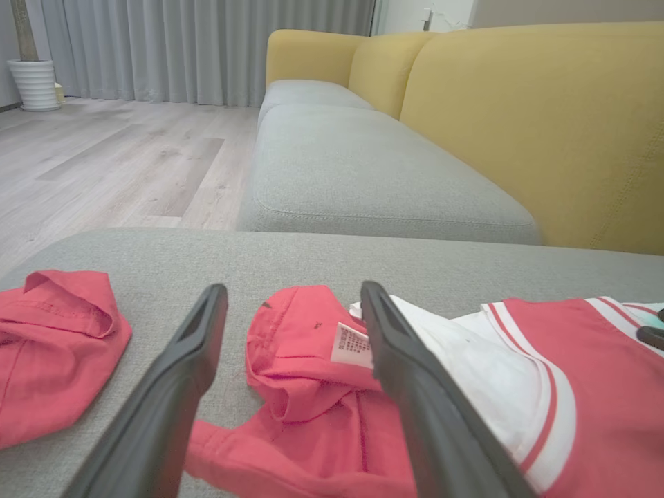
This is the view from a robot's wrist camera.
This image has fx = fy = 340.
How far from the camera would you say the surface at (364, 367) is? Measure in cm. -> 19.9 cm
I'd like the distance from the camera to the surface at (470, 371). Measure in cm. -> 19.0 cm
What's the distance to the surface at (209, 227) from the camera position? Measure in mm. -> 1162 mm
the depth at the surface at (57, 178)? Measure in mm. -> 1372 mm
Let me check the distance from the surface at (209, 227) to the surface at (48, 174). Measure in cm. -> 94.1 cm
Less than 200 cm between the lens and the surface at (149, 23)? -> Nope
